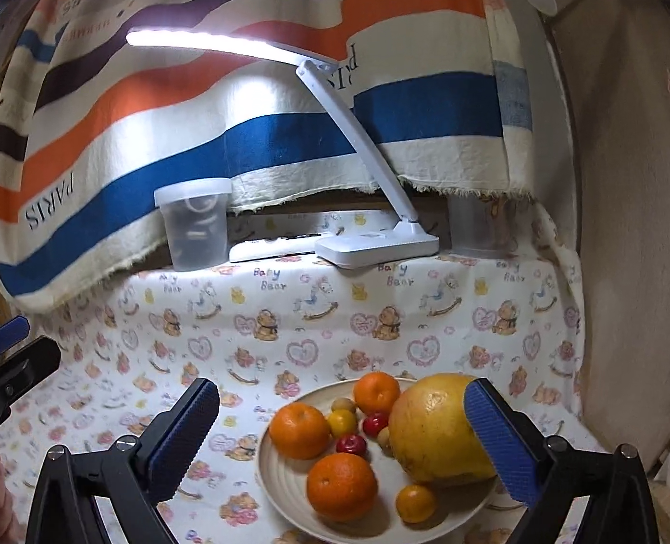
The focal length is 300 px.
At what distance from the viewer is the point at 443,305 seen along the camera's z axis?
0.29 m

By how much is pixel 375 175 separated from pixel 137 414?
1.289ft

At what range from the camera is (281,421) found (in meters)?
0.21

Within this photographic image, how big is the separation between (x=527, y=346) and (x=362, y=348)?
0.19 meters

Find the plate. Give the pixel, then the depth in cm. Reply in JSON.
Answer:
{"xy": [271, 470], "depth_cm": 18.7}

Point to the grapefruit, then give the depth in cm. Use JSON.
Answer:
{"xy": [432, 434], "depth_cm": 14.6}

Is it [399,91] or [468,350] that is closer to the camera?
[399,91]

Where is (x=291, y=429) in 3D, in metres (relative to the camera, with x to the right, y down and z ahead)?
(-0.034, 0.121, 0.202)

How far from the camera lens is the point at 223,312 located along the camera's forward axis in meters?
0.32

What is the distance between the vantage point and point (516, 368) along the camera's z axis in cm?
25.9

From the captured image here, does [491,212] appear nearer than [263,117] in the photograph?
Yes

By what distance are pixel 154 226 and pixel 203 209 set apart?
0.09 m

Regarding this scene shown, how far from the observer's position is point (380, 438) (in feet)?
0.68

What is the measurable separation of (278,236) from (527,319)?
34.2 centimetres

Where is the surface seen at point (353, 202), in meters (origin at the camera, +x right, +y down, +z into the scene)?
(0.027, -0.104, 0.431)

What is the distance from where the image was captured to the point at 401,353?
302 mm

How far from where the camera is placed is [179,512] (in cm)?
14.5

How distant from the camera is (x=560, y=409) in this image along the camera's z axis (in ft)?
0.79

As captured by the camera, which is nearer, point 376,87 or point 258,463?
point 258,463
